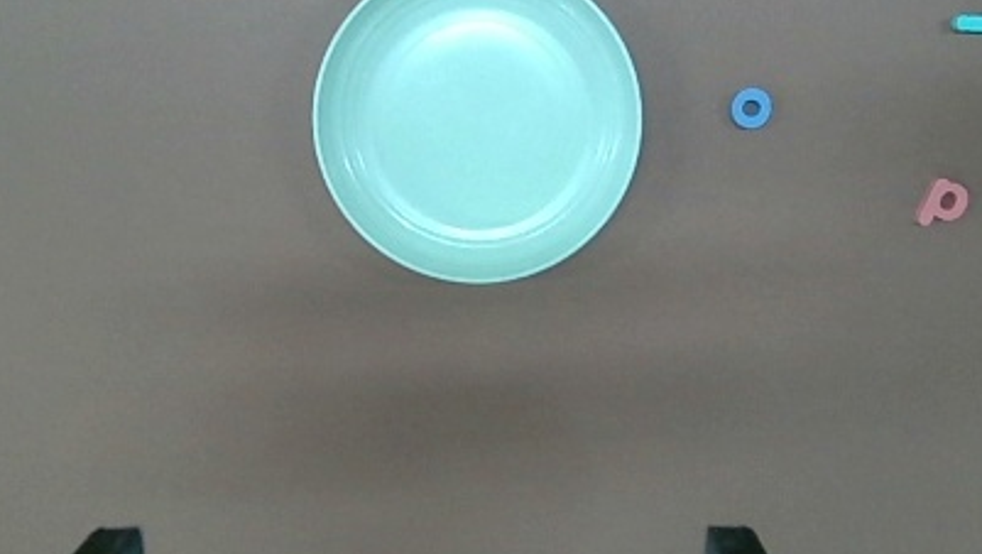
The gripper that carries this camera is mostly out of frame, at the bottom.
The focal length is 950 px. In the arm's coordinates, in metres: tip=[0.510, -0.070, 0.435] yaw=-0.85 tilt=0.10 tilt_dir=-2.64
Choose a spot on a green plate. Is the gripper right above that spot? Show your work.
Green plate: at (476, 116)
Going straight down, the gripper lands at: (485, 162)
Error right in the image: about -0.006 m
Error up in the image: about 0.028 m
Image right, in the arm's axes = (cos(yaw), sin(yaw)) = (cos(-0.85), sin(-0.85)) = (0.660, -0.751)
Image up, in the arm's axes = (-sin(yaw), cos(yaw)) = (0.751, 0.660)
Move = error right * image right + error up * image up = -0.006 * (0.660, -0.751) + 0.028 * (0.751, 0.660) = (0.017, 0.023) m
Target = tip + move = (0.510, -0.070) + (0.017, 0.023) = (0.527, -0.047) m
Length of the move = sqrt(0.017^2 + 0.023^2) = 0.029 m
Lined up (within 0.02 m)? 0.029 >= 0.02, so no
